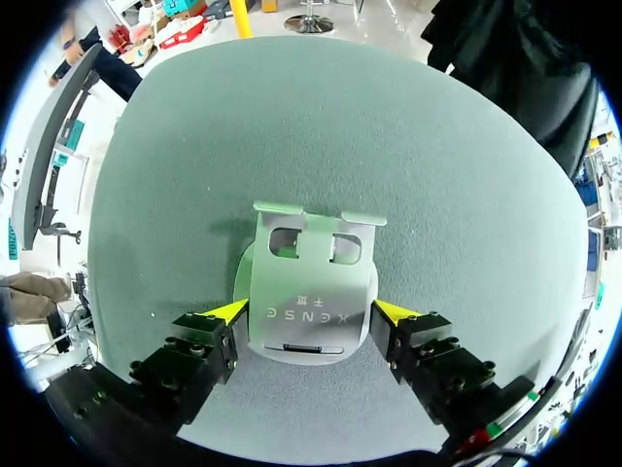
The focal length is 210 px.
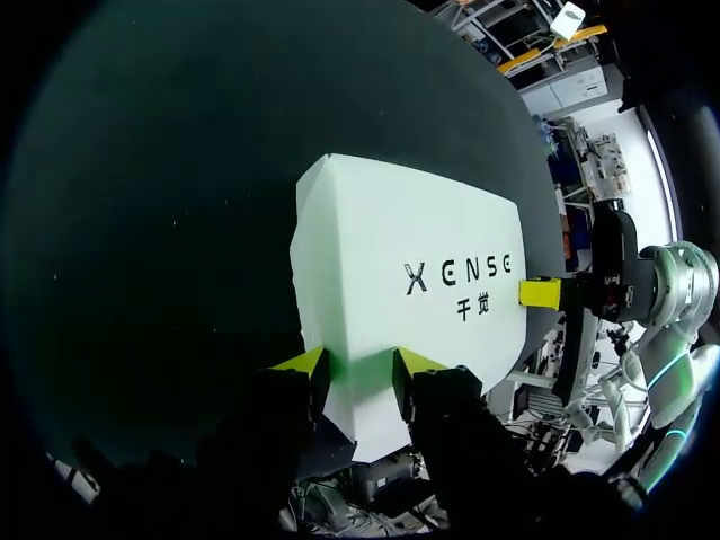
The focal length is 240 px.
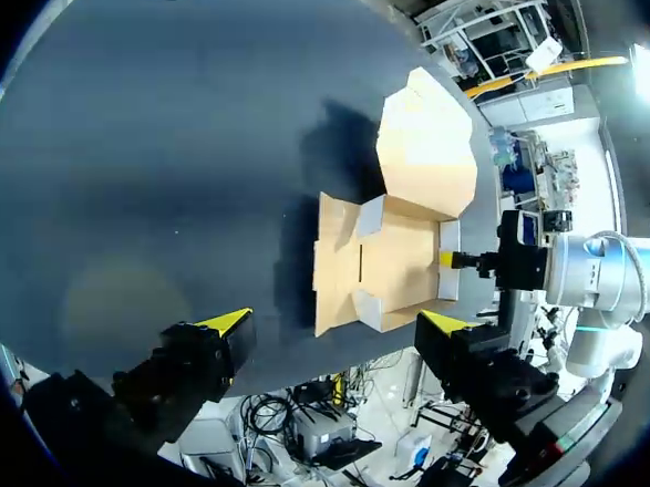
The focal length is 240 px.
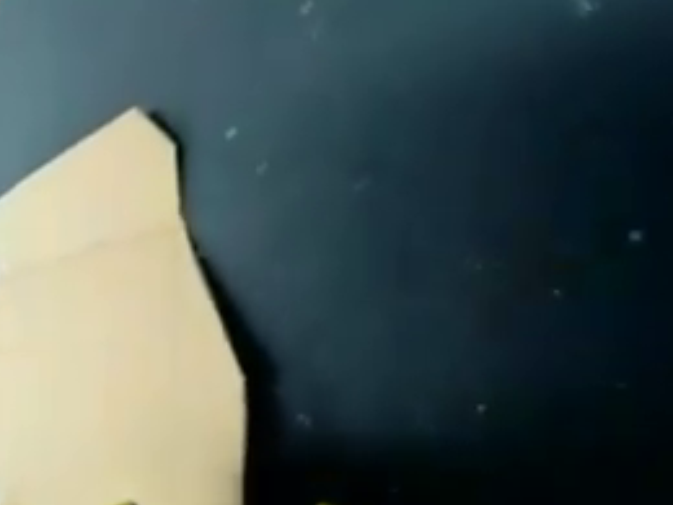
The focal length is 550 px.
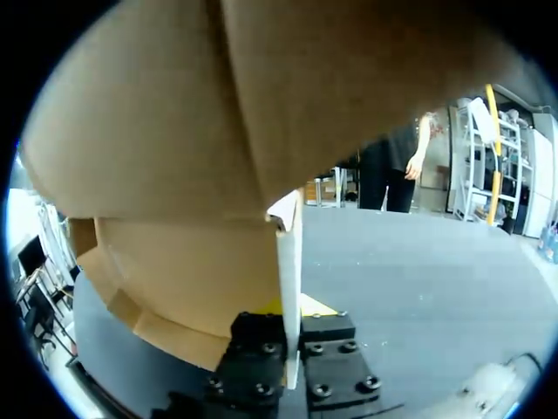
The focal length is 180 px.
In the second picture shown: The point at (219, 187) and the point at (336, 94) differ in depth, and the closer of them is the point at (219, 187).
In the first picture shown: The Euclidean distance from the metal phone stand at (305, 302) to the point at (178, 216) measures 9.5 cm.
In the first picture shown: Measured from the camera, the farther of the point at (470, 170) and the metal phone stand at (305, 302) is the point at (470, 170).
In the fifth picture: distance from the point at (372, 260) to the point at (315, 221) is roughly 20.7 cm
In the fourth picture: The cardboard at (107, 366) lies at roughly 17.0 cm from the camera.
